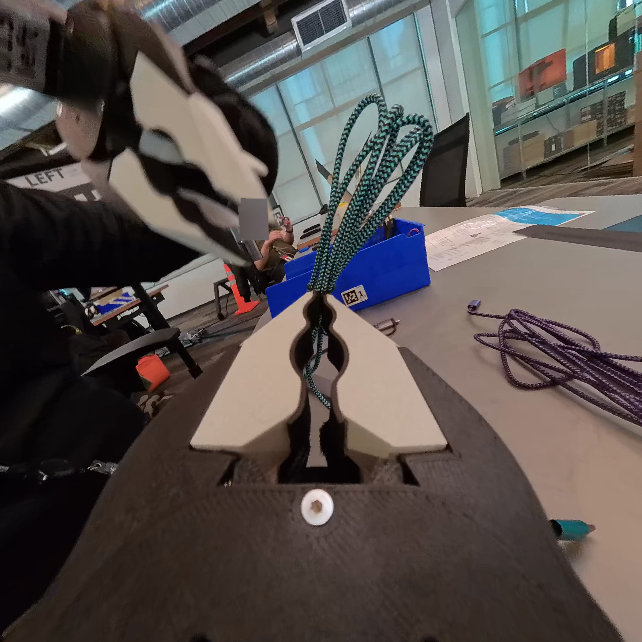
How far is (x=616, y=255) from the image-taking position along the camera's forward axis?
1.084 feet

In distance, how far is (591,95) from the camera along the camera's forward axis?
3.730 meters

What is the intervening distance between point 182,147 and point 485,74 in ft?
18.530

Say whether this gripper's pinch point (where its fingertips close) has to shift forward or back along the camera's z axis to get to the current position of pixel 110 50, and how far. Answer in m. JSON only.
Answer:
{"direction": "back", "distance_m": 0.021}

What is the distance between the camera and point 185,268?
4537mm

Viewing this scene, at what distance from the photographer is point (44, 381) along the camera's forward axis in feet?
0.966

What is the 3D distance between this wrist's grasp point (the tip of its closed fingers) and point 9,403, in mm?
328

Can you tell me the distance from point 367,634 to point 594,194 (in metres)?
3.730

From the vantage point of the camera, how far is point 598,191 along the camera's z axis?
99.89 inches

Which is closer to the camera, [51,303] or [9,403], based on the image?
[9,403]

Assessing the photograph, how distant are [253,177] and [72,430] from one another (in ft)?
1.111

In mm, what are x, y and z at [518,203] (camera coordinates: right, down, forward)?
(2335, -1390, 3186)

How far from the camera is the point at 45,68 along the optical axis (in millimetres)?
149

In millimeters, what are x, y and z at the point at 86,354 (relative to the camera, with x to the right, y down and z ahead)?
(-1119, 159, 1287)

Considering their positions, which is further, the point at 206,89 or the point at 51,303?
the point at 51,303

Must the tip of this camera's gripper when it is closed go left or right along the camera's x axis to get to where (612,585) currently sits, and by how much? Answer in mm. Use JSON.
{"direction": "right", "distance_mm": 125}

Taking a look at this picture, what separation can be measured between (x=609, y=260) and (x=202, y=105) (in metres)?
0.451

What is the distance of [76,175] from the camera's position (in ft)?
2.131

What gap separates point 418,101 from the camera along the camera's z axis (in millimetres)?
4315

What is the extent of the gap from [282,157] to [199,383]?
5380mm

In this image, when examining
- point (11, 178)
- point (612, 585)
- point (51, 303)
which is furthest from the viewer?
point (51, 303)

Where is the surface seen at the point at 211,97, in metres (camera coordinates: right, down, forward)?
(-0.056, -0.115, 0.138)

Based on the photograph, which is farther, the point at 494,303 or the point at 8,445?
the point at 494,303

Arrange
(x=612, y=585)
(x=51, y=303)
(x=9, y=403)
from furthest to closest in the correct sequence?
1. (x=51, y=303)
2. (x=9, y=403)
3. (x=612, y=585)

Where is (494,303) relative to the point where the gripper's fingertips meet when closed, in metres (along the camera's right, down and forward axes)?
(0.220, -0.007, 0.189)

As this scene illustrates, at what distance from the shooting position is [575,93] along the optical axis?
3.745 metres

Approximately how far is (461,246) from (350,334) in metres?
0.577
